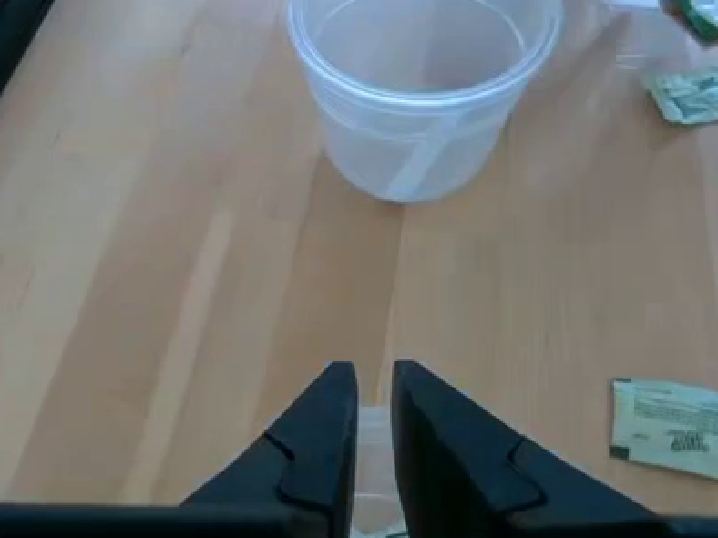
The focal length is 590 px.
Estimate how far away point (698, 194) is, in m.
0.28
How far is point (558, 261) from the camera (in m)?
0.27
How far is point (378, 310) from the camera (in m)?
0.27
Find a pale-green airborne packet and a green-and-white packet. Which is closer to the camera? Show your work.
Pale-green airborne packet: pixel (709, 95), depth ≈ 30.8 cm
Green-and-white packet: pixel (686, 429), depth ≈ 23.0 cm
Comparison: 23.0 < 30.8
Answer: green-and-white packet
